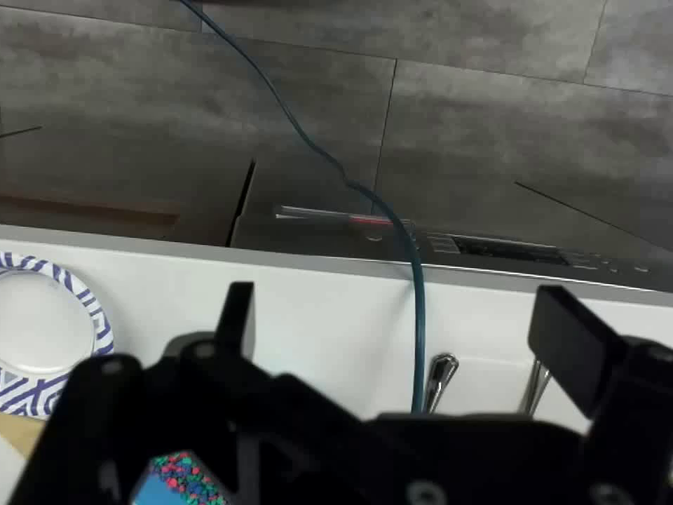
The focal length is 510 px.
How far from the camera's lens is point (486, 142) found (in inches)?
51.54

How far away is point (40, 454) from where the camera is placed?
3.14 inches

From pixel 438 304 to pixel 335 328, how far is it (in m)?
0.097

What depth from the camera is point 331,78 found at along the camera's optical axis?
121.2 centimetres

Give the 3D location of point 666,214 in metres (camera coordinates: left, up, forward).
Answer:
(-0.864, 0.099, 1.428)

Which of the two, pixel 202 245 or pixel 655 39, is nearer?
pixel 202 245

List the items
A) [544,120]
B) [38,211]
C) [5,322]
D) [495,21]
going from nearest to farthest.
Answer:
1. [5,322]
2. [38,211]
3. [495,21]
4. [544,120]

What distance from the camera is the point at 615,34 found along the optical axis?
4.125ft

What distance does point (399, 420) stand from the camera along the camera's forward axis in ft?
0.318

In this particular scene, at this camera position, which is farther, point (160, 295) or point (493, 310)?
point (493, 310)

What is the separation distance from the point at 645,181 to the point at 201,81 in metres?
1.146

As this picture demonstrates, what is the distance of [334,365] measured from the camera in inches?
19.25

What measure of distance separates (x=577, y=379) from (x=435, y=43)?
1.202 m

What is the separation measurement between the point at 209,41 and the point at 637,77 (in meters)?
1.019

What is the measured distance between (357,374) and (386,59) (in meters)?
0.918

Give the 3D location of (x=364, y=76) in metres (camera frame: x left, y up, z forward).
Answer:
(-0.065, 0.413, 1.220)

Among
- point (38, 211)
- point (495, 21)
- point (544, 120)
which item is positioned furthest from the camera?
point (544, 120)

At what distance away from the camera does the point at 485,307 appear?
48.7 centimetres

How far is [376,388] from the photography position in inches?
19.78

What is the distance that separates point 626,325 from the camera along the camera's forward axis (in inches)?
20.01

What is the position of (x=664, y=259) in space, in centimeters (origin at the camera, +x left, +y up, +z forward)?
(-40.9, -0.8, 67.9)

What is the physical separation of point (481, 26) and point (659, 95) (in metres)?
0.484
